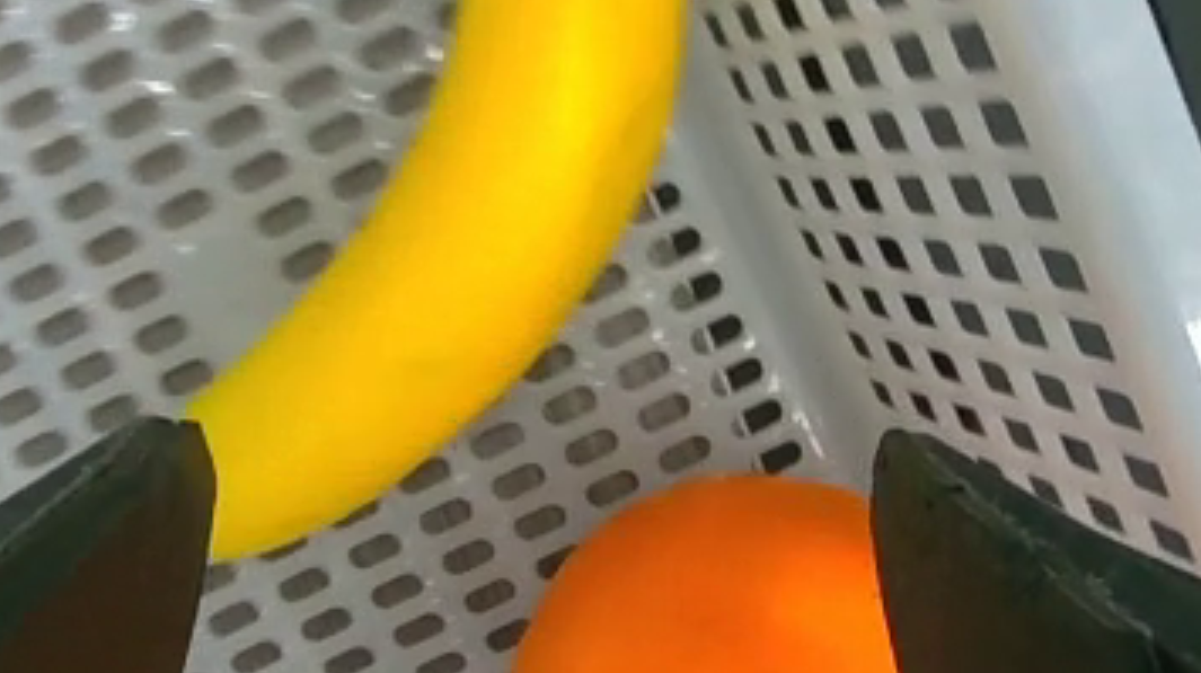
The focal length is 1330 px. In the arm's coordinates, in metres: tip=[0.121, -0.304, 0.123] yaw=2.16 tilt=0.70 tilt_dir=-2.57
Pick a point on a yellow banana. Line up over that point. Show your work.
Yellow banana: at (509, 201)
Spot straight below the gripper: (537, 356)
Offset right in the image ≈ -0.004 m
Offset up in the image ≈ 0.023 m
Image right, in the arm's axes = (cos(yaw), sin(yaw)) = (cos(2.16), sin(2.16)) = (-0.556, 0.831)
Image up, in the arm's axes = (-sin(yaw), cos(yaw)) = (-0.831, -0.556)
Move = offset right × image right + offset up × image up = -0.004 × (-0.556, 0.831) + 0.023 × (-0.831, -0.556) = (-0.017, -0.016) m
Goal = tip + move = (0.121, -0.304) + (-0.017, -0.016) = (0.104, -0.320) m
Distance to move = √((-0.017)² + (-0.016)²) = 0.023 m
Lined up already (within 0.02 m)? 0.023 ≥ 0.02, so no
